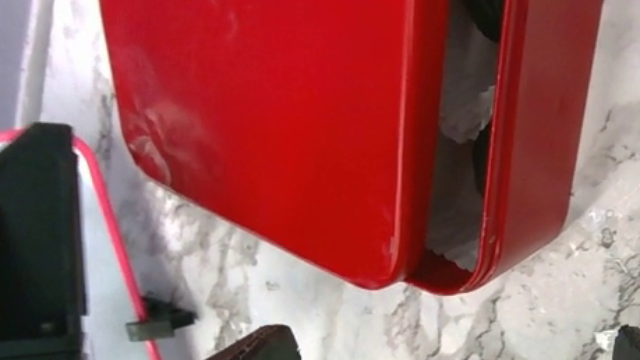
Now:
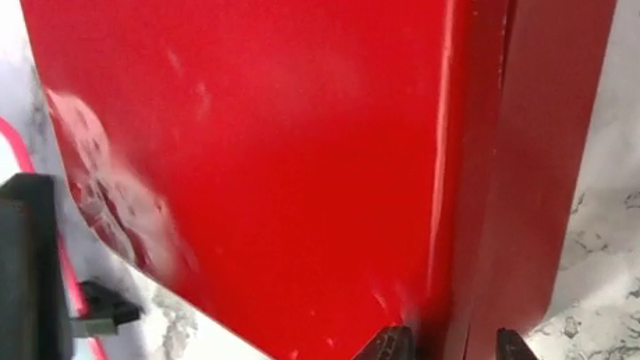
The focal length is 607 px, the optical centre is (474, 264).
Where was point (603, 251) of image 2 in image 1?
[630, 160]
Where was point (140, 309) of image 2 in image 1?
[193, 314]
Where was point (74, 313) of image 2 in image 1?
[135, 318]
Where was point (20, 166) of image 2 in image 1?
[91, 180]
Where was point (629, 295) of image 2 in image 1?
out of view
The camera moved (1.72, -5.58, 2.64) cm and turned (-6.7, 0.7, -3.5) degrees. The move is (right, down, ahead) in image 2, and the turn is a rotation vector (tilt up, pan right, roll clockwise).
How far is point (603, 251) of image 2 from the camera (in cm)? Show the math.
Match in image 1: (630, 160)
Lens distortion: small
Corrected for the turn = (630, 160) rotated by (6.7, -0.7, 3.5) degrees = (635, 95)
Disparity in y = 95 − 251 = -156 px
Pixels from centre = 95 − 264 = -169 px
Depth = (focal length × move down − pixels from centre × move ahead) / disparity = (607 × (-5.58) − (-169) × 2.64) / (-156) = (-3387.06 − (-446.16)) / (-156) = -2940.9 / (-156) = 18.9 cm
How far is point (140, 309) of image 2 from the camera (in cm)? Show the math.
Match in image 1: (193, 314)
Lens distortion: small
Corrected for the turn = (193, 314) rotated by (6.7, -0.7, 3.5) degrees = (184, 225)
Disparity in y = 225 − 309 = -84 px
Pixels from centre = 225 − 264 = -39 px
Depth = (focal length × move down − pixels from centre × move ahead) / disparity = (607 × (-5.58) − (-39) × 2.64) / (-84) = (-3387.06 − (-102.96)) / (-84) = -3284.1 / (-84) = 39.1 cm
